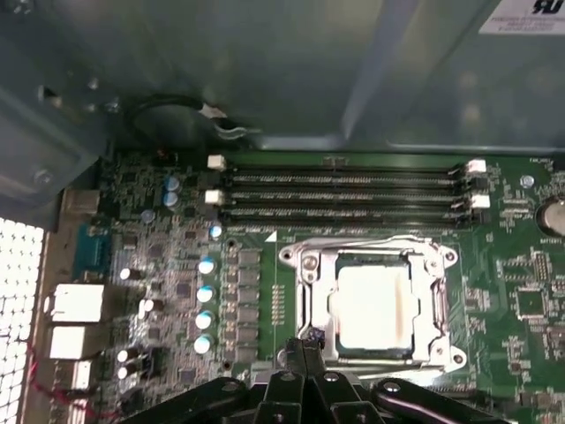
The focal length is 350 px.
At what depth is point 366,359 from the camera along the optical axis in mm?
187

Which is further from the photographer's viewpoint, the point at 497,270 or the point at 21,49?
the point at 497,270

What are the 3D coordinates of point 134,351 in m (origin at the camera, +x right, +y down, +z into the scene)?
(-0.078, 0.072, 0.185)

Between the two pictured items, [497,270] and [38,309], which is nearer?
[38,309]

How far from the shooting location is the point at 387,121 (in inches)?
7.15

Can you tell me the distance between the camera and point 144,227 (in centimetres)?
20.5

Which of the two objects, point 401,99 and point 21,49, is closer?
point 21,49

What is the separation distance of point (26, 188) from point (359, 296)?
0.164 metres

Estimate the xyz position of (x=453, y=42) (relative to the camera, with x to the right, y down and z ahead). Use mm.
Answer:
(61, -62, 122)

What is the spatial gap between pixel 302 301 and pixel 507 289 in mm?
120

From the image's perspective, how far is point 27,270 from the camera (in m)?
0.155

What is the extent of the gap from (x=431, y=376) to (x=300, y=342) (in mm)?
91

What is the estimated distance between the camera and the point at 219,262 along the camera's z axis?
20.2 cm

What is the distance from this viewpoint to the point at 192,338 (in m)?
0.193

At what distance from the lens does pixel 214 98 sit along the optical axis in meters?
0.166

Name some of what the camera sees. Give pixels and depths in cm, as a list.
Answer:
- cpu (374,305): 19.0 cm
- metal-framed socket (305,264): 19.7 cm

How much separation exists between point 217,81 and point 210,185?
2.39 inches

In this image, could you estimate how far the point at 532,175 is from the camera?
0.216 m
